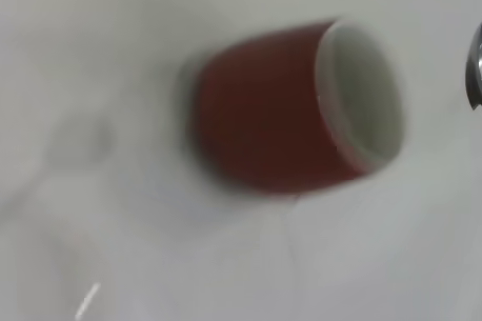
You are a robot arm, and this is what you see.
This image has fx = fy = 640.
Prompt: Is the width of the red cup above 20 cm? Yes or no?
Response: no

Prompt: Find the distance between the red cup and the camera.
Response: The red cup sits about 28.7 cm away.

